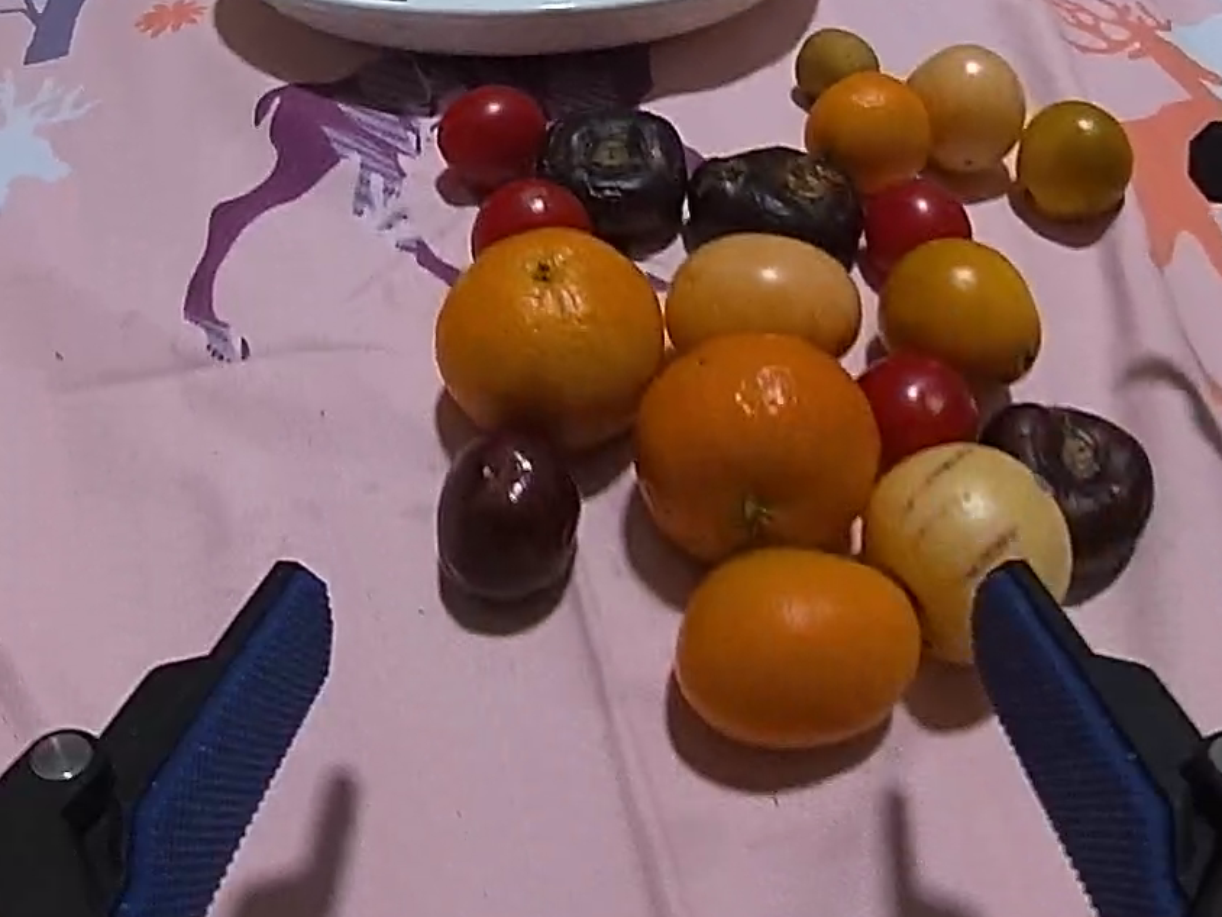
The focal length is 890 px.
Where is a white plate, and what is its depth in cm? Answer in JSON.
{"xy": [536, 7], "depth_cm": 25.3}
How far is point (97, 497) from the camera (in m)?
0.169
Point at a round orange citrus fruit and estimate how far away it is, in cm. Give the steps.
Pixel: (753, 432)
Opposite edges: (634, 455), (878, 436)
Apparent size = sqrt((878 - 634)^2 + (455 - 436)^2) = 245 px
Real size ≈ 4.4 cm
Depth = focal length * real size / apparent size = 890 * 4.4 / 245 = 16.0 cm
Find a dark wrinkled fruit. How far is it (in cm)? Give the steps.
Pixel: (762, 190)
Opposite edges: (689, 192), (862, 210)
Apparent size = sqrt((862 - 689)^2 + (210 - 192)^2) = 174 px
Real size ≈ 4.5 cm
Depth = focal length * real size / apparent size = 890 * 4.5 / 174 = 23.0 cm
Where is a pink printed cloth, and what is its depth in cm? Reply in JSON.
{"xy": [29, 315], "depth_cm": 20.3}
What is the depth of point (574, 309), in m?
0.170
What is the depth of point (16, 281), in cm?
21.1
